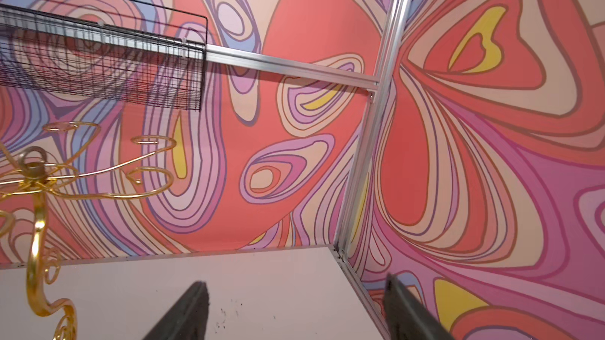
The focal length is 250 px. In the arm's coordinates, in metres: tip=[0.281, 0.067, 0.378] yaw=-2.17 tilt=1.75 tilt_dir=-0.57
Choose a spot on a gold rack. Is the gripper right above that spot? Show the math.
Gold rack: at (37, 177)
Going straight down, the gripper lands: below the image
Gap right in the image ~ -0.226 m
Gap up in the image ~ 0.130 m
Image right, in the arm's axes = (cos(yaw), sin(yaw)) = (cos(-2.17), sin(-2.17)) = (-0.564, -0.826)
Image up, in the arm's axes = (-sin(yaw), cos(yaw)) = (0.826, -0.564)
Move = gap right * image right + gap up * image up = -0.226 * (-0.564, -0.826) + 0.130 * (0.826, -0.564) = (0.235, 0.113) m
New position = tip + move = (0.281, 0.067) + (0.235, 0.113) = (0.516, 0.180) m
Length of the move = sqrt(0.235**2 + 0.113**2) = 0.261 m
Lined up (within 0.02 m)? 0.261 >= 0.02, so no
